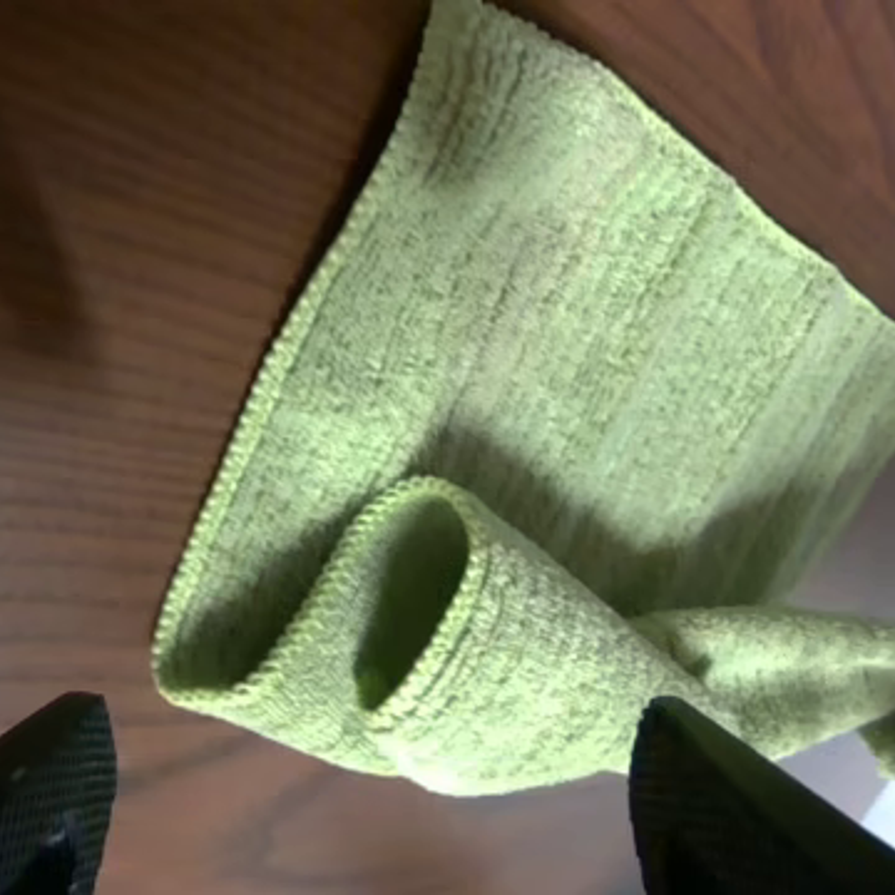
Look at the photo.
The side offset from the fingertips to the yellow-green terry cloth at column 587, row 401 works out to 57 millimeters right.
The fingertips would draw level with the yellow-green terry cloth after a forward move of 118 millimeters.
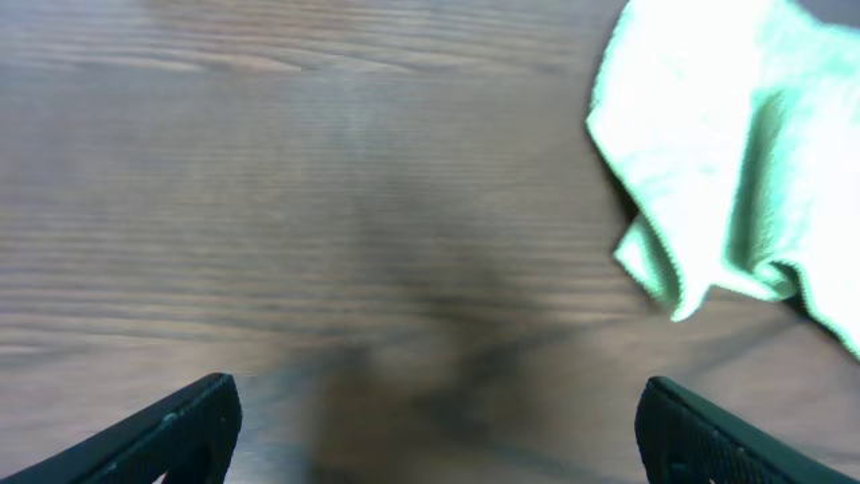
The side offset from the fingertips to the yellow-green terry cloth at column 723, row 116 works out to 170 millimeters right.
The fingertips would draw level with the yellow-green terry cloth after a forward move of 189 millimeters.
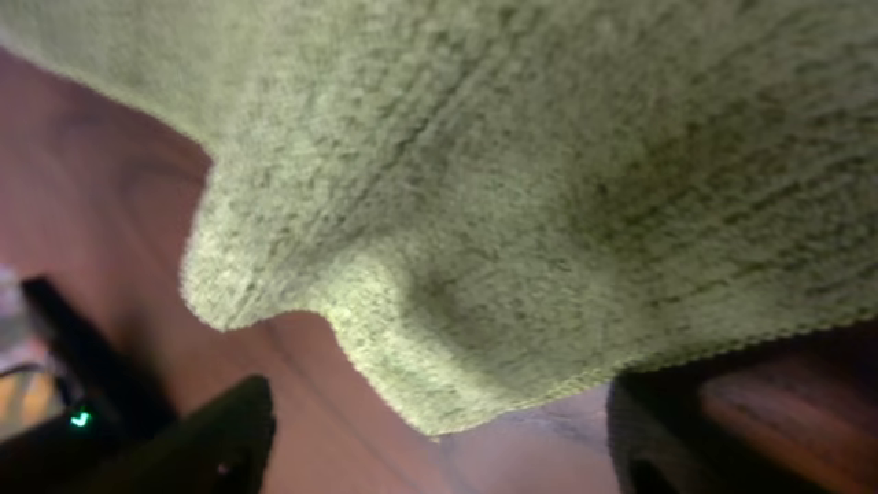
The side offset from the fingertips to the cloth at column 550, row 184 works out to 22 millimeters right.
The fingertips would draw level with the cloth at column 550, row 184 after a forward move of 9 millimeters.
